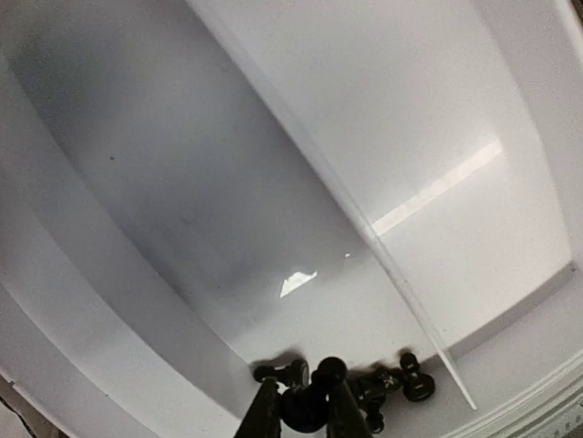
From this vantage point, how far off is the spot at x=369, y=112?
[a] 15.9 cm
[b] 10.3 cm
[b] 10.3 cm
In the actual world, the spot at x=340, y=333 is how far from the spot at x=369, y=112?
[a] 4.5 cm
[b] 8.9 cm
[b] 8.9 cm
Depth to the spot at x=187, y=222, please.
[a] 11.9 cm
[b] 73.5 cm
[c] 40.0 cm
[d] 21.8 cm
[a] 11.9 cm
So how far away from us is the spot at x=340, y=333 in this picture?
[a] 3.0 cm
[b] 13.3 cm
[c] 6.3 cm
[b] 13.3 cm
